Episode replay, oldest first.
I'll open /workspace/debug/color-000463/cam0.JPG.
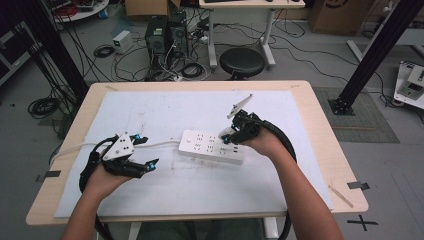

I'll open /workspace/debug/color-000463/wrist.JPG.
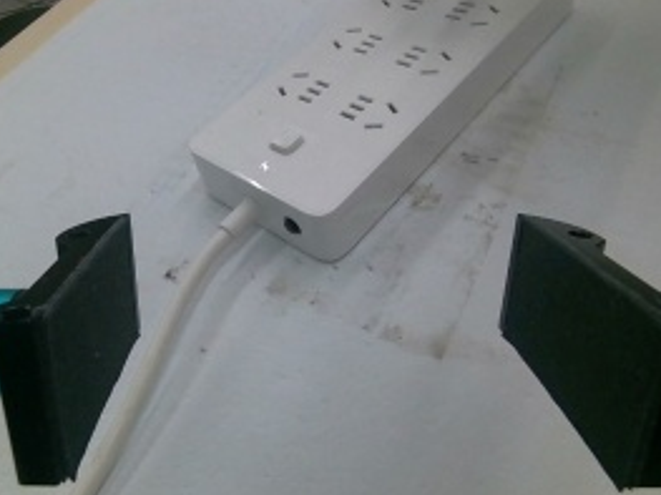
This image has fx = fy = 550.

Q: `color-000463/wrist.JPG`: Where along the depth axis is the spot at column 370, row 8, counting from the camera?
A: ~29.6 cm.
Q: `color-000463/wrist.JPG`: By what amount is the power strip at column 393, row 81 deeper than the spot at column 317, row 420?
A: ~6.9 cm.
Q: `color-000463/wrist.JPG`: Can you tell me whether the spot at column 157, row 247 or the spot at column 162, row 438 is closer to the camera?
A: The spot at column 162, row 438.
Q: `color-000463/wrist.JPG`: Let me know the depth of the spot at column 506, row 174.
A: ~24.9 cm.
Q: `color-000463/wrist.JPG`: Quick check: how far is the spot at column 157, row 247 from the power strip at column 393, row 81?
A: ~13.4 cm.
